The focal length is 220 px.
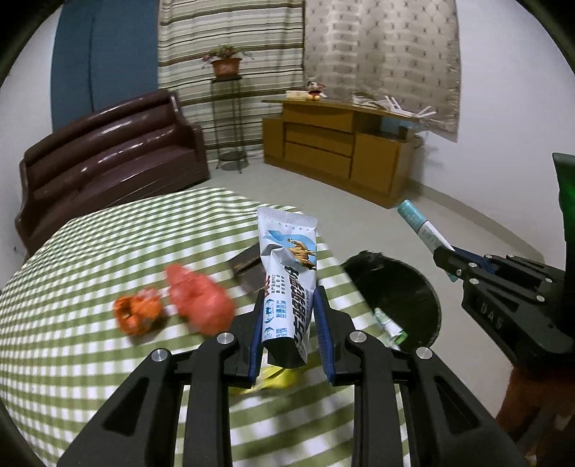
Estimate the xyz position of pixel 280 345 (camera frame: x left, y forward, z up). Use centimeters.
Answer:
(0.4, 8.3, -4.2)

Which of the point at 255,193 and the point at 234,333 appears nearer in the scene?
the point at 234,333

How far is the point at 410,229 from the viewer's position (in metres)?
1.240

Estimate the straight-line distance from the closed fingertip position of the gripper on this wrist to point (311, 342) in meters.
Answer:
0.067

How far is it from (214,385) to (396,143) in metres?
1.398

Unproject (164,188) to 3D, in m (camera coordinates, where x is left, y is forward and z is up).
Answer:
(1.007, 1.523, 0.421)

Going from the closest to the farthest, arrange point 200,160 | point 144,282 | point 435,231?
1. point 435,231
2. point 144,282
3. point 200,160

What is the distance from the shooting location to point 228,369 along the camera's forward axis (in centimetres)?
6.4

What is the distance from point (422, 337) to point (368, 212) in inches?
46.28

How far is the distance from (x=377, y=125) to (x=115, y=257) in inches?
67.33

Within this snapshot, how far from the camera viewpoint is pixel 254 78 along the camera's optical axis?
1.669 meters

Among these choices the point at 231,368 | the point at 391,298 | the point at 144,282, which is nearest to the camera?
the point at 231,368

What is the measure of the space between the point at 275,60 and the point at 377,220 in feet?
5.853

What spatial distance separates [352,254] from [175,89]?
219.9cm

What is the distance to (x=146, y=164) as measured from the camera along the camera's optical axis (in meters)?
1.394

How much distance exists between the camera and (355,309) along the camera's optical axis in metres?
0.194

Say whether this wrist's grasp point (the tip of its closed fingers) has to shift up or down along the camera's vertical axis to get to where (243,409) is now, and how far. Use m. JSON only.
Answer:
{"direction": "down", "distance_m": 0.092}

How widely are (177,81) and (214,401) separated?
245.7 cm

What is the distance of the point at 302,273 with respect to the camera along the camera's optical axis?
0.121 m

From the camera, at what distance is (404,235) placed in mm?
1190

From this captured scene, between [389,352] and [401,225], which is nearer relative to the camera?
[389,352]

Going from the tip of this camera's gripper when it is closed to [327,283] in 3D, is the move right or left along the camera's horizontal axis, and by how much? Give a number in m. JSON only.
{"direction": "right", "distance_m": 0.037}

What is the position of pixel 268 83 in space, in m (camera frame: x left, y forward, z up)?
(0.215, 1.737, 1.534)

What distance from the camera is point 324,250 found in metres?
0.259

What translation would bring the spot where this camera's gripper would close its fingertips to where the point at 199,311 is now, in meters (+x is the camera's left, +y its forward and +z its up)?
(0.072, 0.029, -0.021)

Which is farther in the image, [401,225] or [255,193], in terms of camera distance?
[255,193]

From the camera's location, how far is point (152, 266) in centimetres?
24.2
